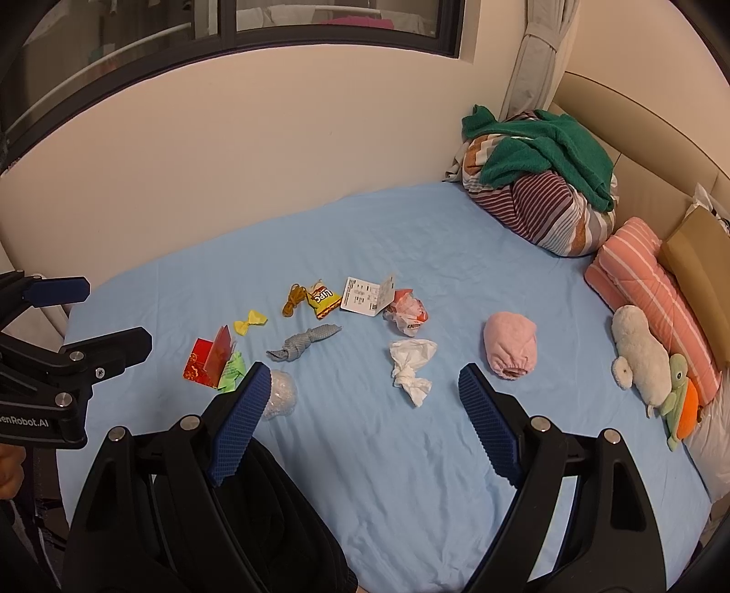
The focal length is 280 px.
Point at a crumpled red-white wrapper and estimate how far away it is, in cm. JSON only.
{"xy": [406, 313], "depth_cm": 50.0}
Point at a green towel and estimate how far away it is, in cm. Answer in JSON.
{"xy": [572, 150], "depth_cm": 60.8}
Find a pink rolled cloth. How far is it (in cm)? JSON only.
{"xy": [509, 349], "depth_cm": 43.5}
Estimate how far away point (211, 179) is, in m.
0.611
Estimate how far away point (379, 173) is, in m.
0.871
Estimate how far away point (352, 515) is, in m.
0.310
